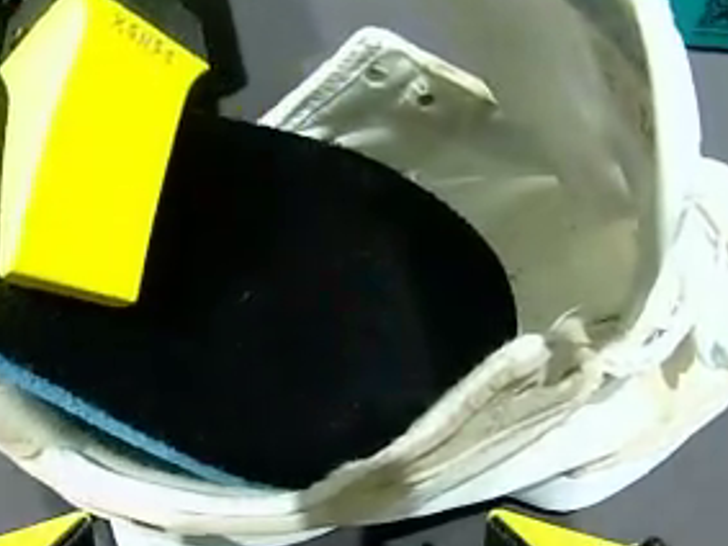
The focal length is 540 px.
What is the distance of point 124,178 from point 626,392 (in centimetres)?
13.3

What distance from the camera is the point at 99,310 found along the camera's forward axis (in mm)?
66

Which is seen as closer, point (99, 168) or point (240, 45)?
point (99, 168)

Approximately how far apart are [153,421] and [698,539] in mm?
202

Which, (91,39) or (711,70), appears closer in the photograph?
(91,39)

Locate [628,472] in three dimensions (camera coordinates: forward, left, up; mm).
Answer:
(160, -92, -64)

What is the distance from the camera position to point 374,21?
1.018ft

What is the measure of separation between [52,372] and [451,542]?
15.2 centimetres

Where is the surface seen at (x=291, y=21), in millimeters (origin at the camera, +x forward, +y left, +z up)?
(313, 40, 157)

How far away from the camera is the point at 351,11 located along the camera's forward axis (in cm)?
31.7

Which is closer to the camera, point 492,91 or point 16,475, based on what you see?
point 492,91

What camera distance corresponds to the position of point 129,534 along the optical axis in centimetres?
15.1

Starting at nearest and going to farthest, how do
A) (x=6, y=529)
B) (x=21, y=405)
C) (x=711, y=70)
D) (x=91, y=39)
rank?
1. (x=91, y=39)
2. (x=21, y=405)
3. (x=6, y=529)
4. (x=711, y=70)

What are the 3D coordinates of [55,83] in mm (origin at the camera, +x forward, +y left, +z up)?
(57, 37, 24)

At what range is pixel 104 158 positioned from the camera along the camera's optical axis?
0.204ft

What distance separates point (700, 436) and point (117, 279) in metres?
0.216

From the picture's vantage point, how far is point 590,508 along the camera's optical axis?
172 mm

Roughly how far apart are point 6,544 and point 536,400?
0.106 metres

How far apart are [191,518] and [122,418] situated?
4.6 centimetres

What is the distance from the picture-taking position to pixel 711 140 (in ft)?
0.865

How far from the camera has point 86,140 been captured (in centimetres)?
6.0

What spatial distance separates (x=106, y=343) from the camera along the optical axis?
6.6cm

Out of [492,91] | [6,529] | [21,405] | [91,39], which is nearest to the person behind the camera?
[91,39]
